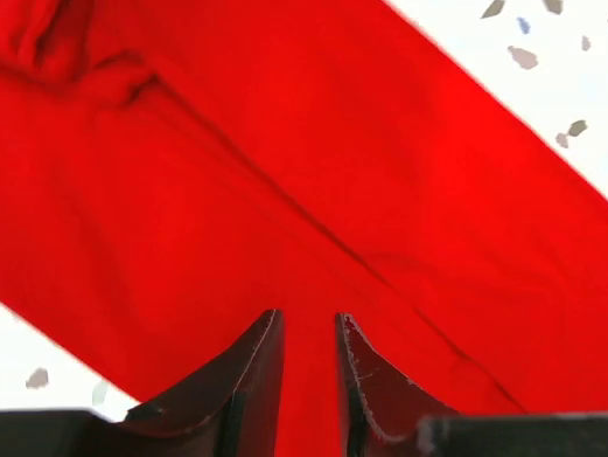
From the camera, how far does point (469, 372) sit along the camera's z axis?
238 mm

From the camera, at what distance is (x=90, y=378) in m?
0.222

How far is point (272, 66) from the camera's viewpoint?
23.7 centimetres

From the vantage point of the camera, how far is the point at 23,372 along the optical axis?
21.9cm

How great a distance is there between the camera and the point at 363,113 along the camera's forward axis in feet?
0.793

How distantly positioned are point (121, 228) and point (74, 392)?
0.082 metres

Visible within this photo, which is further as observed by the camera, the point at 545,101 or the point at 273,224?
the point at 545,101

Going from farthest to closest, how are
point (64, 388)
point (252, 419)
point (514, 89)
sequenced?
1. point (514, 89)
2. point (64, 388)
3. point (252, 419)

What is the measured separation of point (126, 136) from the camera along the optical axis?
228 millimetres

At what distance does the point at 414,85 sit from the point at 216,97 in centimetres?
10.5

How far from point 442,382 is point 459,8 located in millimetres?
207

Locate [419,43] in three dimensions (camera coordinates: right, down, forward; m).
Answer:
(0.063, -0.101, 0.248)

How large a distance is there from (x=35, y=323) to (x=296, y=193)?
139 millimetres

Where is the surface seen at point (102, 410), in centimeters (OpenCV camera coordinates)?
(-9.7, 8.8, 22.2)

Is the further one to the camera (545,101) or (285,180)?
(545,101)

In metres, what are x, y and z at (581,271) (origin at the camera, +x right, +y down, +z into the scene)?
(0.157, 0.024, 0.245)

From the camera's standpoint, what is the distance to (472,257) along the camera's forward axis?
0.241m

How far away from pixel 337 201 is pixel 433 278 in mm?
65

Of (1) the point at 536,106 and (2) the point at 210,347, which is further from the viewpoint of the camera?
(1) the point at 536,106

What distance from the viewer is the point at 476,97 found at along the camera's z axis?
249 millimetres

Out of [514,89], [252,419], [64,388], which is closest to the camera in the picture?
[252,419]

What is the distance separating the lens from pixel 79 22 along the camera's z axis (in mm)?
226

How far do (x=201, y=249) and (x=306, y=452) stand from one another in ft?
0.384
